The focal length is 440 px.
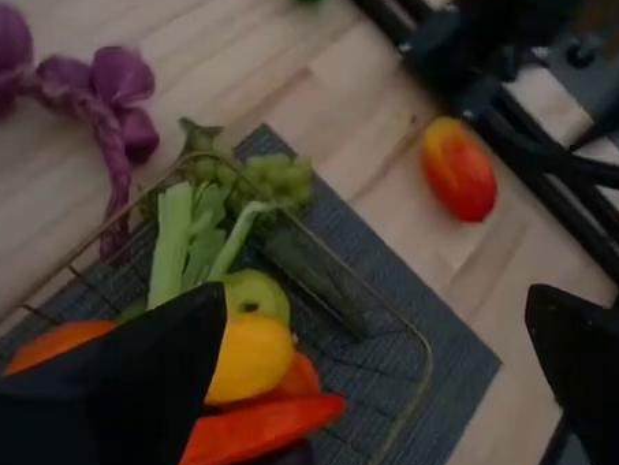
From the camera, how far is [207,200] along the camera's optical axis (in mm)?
315

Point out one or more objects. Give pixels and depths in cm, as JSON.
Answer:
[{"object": "red-yellow fruit", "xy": [458, 168], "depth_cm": 45.4}]

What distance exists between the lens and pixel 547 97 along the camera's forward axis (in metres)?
0.595

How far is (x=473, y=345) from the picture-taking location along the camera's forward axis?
18.12 inches

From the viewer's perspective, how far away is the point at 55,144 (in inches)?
15.22

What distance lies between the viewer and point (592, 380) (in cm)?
8.1

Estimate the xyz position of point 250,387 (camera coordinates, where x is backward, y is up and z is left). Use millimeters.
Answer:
(-278, -96, 36)

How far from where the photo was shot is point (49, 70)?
354 millimetres

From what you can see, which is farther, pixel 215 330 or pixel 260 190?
pixel 260 190

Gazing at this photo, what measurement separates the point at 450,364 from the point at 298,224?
0.707 ft

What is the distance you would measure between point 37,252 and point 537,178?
0.532m

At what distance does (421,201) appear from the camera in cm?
48.8

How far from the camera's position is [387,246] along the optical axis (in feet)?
1.504

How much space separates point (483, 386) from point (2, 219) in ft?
1.521

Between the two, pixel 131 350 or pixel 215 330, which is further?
pixel 215 330

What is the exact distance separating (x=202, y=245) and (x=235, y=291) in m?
0.044

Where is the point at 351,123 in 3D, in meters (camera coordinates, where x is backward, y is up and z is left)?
(-0.486, 0.120, -0.047)

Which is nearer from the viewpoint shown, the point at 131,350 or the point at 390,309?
the point at 131,350
